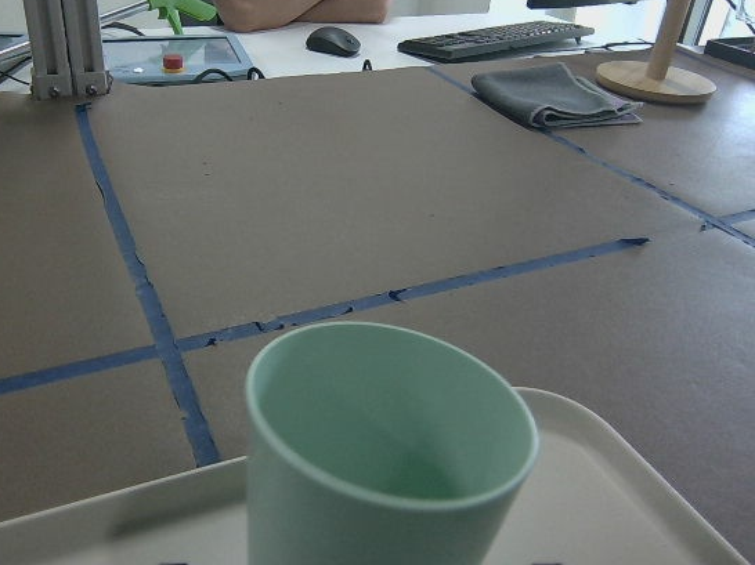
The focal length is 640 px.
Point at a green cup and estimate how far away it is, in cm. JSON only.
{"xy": [393, 446], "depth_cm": 19.5}
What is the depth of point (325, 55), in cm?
118.4
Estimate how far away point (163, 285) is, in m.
0.359
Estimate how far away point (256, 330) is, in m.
0.329
